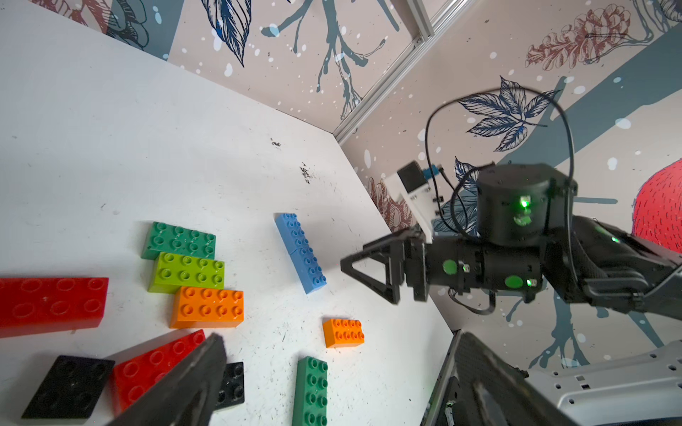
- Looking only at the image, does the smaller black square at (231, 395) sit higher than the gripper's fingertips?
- Nope.
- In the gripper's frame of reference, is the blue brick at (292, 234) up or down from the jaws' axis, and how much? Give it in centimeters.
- Down: 12.2 cm.
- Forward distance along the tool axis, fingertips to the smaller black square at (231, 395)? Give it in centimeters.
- 5.6 cm.
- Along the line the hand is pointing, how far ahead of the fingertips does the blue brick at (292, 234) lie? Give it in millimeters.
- 265 mm.
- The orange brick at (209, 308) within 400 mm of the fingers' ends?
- Yep.
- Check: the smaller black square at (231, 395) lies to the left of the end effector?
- Yep.
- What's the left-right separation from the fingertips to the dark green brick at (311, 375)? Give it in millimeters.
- Left: 32 mm.
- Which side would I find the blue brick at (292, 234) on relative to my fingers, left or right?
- Left.
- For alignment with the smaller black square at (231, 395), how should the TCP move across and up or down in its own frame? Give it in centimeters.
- Left: 9.6 cm and down: 14.5 cm.
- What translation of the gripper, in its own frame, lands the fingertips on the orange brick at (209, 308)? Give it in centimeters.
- Left: 12.8 cm, down: 10.1 cm and forward: 10.7 cm.
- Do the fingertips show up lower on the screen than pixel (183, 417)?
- Nope.
